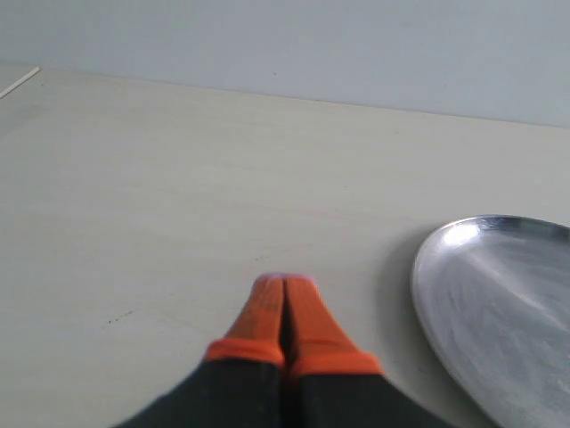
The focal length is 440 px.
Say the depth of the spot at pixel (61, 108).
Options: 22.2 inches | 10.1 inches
22.2 inches
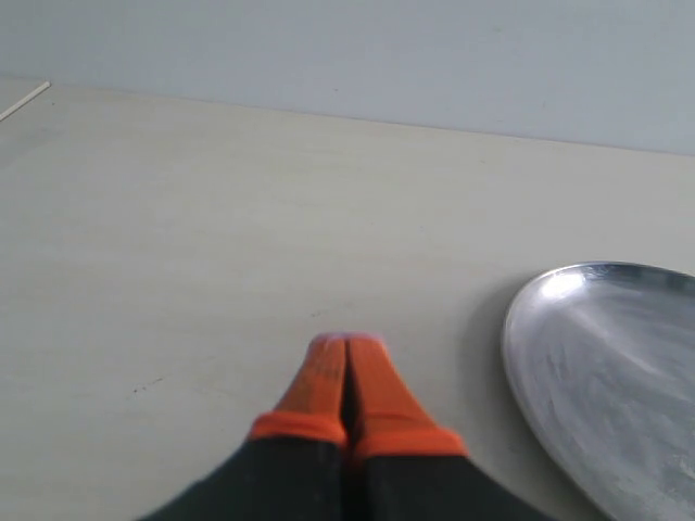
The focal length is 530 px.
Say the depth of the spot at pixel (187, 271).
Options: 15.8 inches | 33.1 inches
15.8 inches
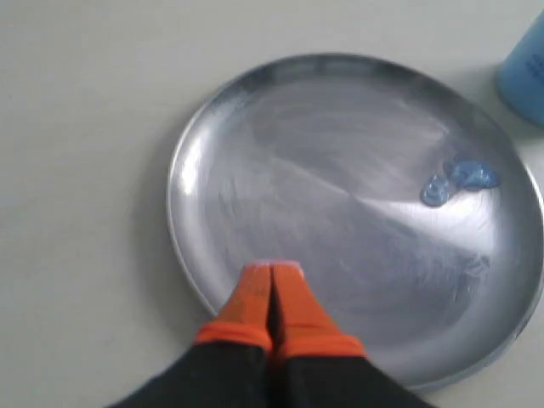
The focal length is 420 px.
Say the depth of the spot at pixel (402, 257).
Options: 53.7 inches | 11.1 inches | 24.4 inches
11.1 inches
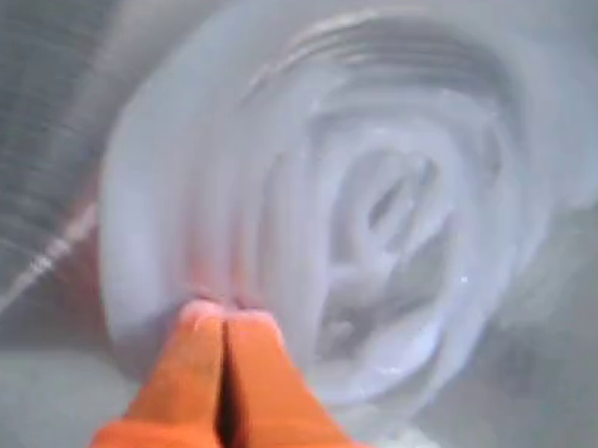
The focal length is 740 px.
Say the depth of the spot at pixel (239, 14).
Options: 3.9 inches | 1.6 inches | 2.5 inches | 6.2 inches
3.9 inches
